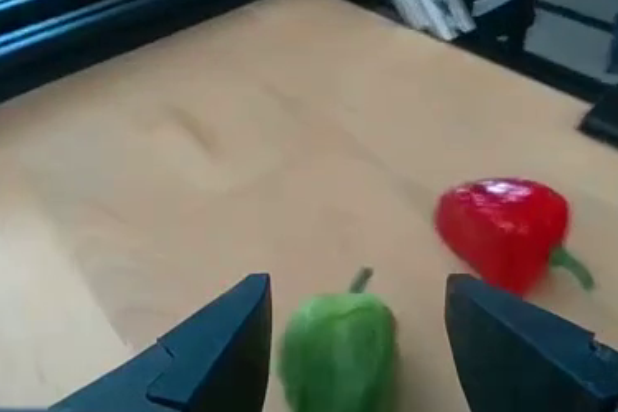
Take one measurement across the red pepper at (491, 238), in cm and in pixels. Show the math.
Real size ≈ 3.0 cm
Edge pixels: (446, 243), (567, 230)
Size in pixels = sqrt((567 - 446)^2 + (243 - 230)^2) = 122 px
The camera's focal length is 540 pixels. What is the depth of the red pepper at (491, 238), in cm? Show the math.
Distance from the camera = focal length * real size / size in pixels = 540 * 3.0 / 122 = 13.3 cm
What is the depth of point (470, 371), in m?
0.10
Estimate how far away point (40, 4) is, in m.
0.24
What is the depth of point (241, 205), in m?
0.16
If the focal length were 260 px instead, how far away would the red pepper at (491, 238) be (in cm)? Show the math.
Distance from the camera = focal length * real size / size in pixels = 260 * 3.0 / 122 = 6.4 cm
